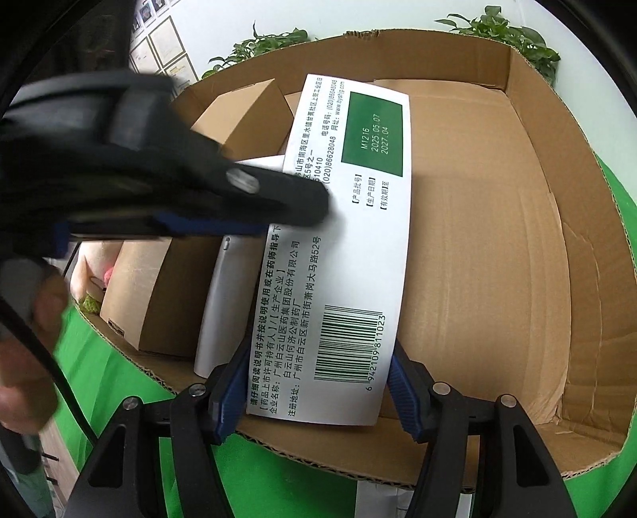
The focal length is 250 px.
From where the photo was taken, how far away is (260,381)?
0.09 m

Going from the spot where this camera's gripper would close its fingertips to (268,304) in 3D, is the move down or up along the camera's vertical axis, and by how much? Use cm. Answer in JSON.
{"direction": "up", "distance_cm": 2.6}

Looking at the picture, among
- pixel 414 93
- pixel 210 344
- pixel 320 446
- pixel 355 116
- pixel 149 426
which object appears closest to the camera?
pixel 149 426

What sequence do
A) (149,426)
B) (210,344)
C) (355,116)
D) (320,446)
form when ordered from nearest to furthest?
(149,426) → (320,446) → (355,116) → (210,344)

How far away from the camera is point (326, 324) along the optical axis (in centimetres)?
9.7

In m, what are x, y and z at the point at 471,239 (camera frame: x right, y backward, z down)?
(0.112, -0.155, -0.028)

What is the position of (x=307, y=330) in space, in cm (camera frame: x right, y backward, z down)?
(-0.4, -9.6, 2.1)

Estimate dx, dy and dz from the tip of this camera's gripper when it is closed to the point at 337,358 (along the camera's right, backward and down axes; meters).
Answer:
(0.007, 0.033, -0.004)

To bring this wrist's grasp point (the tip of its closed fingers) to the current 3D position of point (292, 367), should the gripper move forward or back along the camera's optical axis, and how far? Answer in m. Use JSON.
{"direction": "back", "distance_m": 0.034}

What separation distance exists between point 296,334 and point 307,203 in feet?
0.17

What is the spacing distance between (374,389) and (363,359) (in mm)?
15

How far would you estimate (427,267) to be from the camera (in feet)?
0.53

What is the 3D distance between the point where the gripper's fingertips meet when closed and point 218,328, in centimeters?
5.9

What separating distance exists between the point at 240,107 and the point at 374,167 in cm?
16.8

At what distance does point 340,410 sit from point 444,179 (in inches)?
7.38

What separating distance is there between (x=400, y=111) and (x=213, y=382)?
154mm

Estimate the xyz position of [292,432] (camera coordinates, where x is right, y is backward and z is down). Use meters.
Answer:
(-0.011, -0.090, 0.065)

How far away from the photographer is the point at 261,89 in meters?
0.18

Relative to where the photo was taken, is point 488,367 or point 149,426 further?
point 488,367

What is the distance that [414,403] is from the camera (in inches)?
2.82

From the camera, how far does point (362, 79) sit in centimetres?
24.0

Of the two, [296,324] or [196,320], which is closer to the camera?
[296,324]

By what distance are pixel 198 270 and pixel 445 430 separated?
16.0 cm

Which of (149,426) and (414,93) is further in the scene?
(414,93)

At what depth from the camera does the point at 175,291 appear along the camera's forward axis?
0.14 m

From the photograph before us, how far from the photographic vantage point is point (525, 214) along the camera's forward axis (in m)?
0.14

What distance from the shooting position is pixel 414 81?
223 mm
